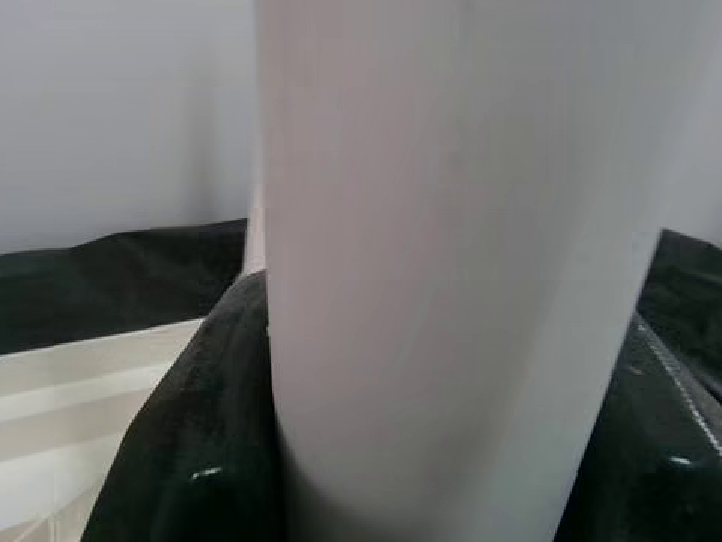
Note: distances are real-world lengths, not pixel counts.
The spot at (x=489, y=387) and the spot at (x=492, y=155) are 2.0 centimeters apart.
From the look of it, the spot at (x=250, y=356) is 6.6 centimeters from the camera.
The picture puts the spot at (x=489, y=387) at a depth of 5.3 centimeters.
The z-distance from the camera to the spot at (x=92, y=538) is 5.6 centimeters.
